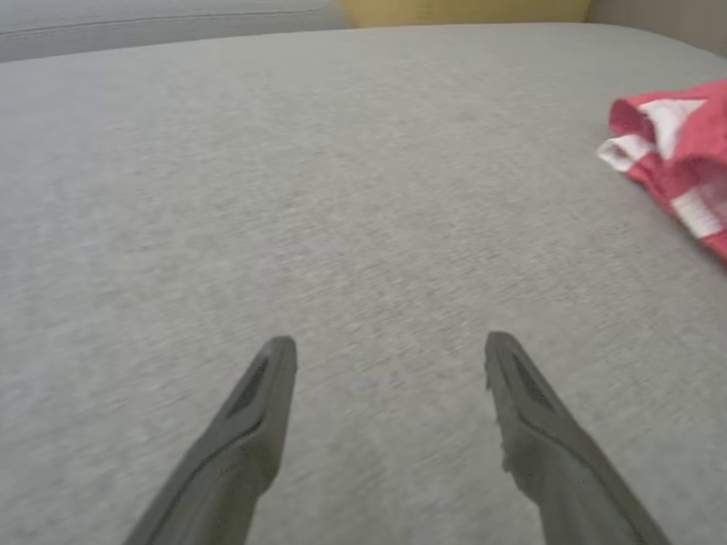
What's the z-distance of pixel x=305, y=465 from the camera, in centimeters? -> I'd say 11cm.
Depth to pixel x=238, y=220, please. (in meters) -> Approximately 0.17m.
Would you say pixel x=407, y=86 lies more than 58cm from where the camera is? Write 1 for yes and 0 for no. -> 0
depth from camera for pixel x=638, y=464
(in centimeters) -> Its depth is about 13cm.
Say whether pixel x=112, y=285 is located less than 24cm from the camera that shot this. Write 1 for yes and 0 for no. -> 1
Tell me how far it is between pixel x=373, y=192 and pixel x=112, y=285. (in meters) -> Roughly 0.10m.
